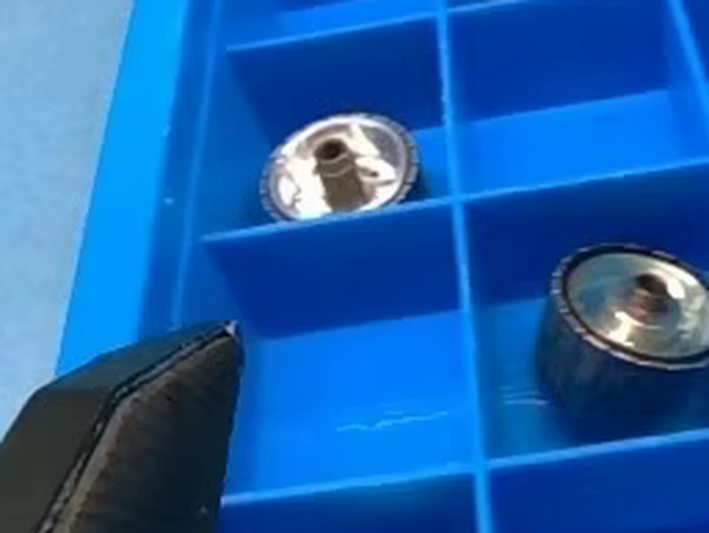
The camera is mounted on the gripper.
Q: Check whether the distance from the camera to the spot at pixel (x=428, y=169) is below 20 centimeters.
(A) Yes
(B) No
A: (B) No
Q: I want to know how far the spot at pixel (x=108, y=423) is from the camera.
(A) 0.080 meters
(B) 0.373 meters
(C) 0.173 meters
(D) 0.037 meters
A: (A) 0.080 meters
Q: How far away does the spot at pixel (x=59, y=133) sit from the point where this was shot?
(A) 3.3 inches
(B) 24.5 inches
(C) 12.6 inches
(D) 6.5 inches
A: (C) 12.6 inches
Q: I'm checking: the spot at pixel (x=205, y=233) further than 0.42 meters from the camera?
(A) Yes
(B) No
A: (B) No
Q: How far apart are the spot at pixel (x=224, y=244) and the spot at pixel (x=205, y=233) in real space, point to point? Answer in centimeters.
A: 0.4 centimeters
